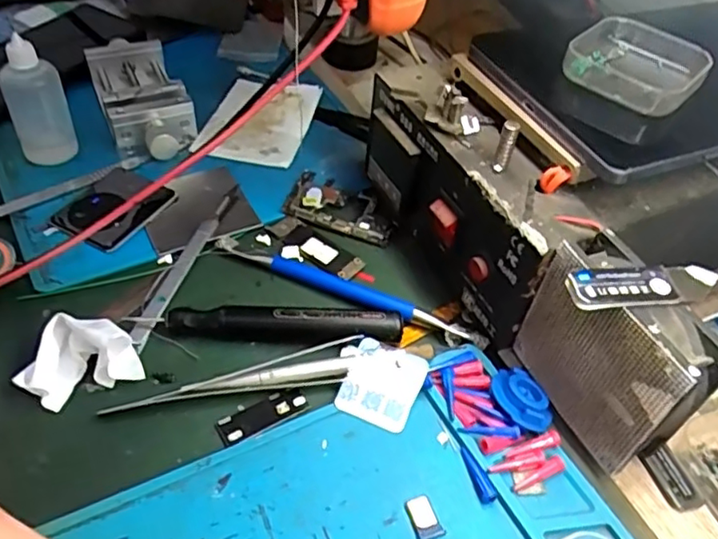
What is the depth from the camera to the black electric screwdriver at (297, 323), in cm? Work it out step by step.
Opposite edges: (165, 322), (402, 326)
Actual size across the line of sight ~ 12.5 cm
Apparent size = sqrt((402 - 165)**2 + (326 - 322)**2) = 237 px
Focal length ~ 630 px
Depth = focal length * actual size / apparent size = 630 * 12.5 / 237 = 33.2 cm
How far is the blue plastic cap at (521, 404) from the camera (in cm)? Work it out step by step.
Opposite edges: (496, 373), (548, 427)
Actual size across the line of sight ~ 3.7 cm
Apparent size = sqrt((548 - 496)**2 + (427 - 373)**2) = 75 px
Depth = focal length * actual size / apparent size = 630 * 3.7 / 75 = 31.1 cm
